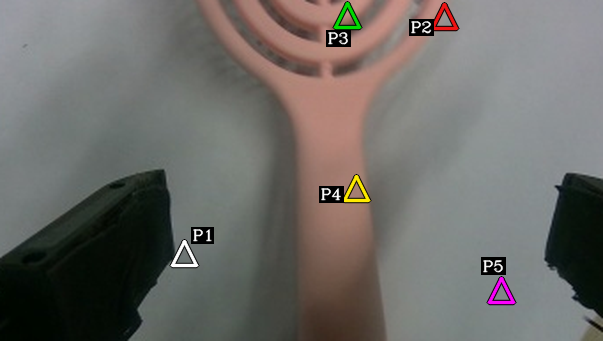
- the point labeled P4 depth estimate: 11.0 cm.
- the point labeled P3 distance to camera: 10.4 cm.
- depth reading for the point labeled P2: 14.0 cm.
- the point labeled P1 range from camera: 13.4 cm.
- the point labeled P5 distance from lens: 14.6 cm.
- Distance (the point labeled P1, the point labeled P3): 9.4 cm.
